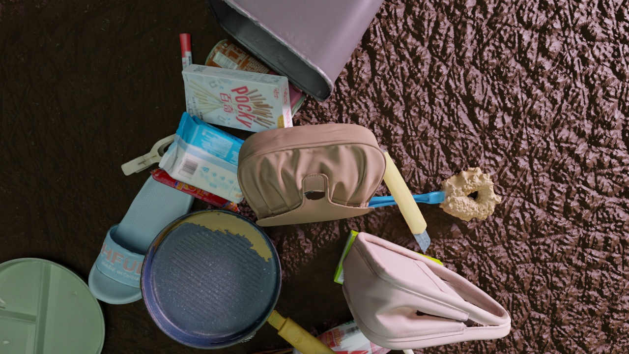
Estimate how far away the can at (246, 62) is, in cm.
66.8
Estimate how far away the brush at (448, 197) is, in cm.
70.5
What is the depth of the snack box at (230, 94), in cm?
64.5
